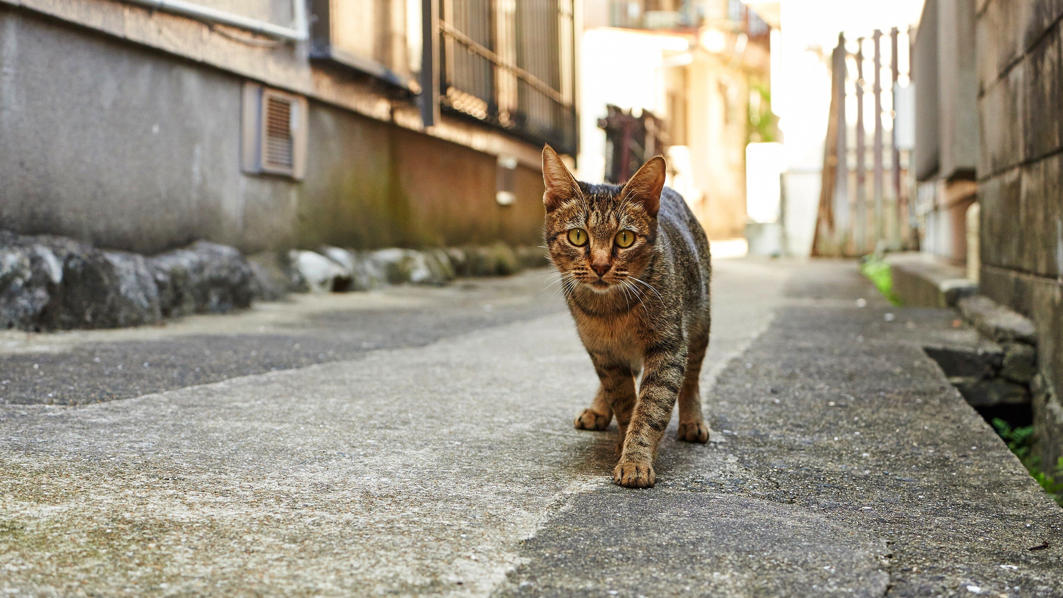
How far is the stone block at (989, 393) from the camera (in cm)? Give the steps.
Opposite edges: (948, 377), (1029, 401)
Physical span ≈ 36.9 cm
Span in the image = √((1029 − 948)² + (401 − 377)²) = 84 px
Focal length ≈ 910 px
Depth = focal length × physical span ÷ span in the image = 910 × 36.9 ÷ 84 = 399.8 cm
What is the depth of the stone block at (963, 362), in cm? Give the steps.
Opposite edges: (928, 355), (1003, 352)
Physical span ≈ 33.3 cm
Span in the image = √((1003 − 928)² + (355 − 352)²) = 75 px
Depth = focal length × physical span ÷ span in the image = 910 × 33.3 ÷ 75 = 404.0 cm
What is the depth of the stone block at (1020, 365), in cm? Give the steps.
Opposite edges: (1018, 341), (1018, 383)
Physical span ≈ 17.5 cm
Span in the image = 383 − 341 = 42 px
Depth = focal length × physical span ÷ span in the image = 910 × 17.5 ÷ 42 = 379.2 cm
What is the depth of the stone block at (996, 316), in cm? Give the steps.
Opposite edges: (957, 302), (1036, 341)
Physical span ≈ 41.3 cm
Span in the image = √((1036 − 957)² + (341 − 302)²) = 88 px
Depth = focal length × physical span ÷ span in the image = 910 × 41.3 ÷ 88 = 427.1 cm
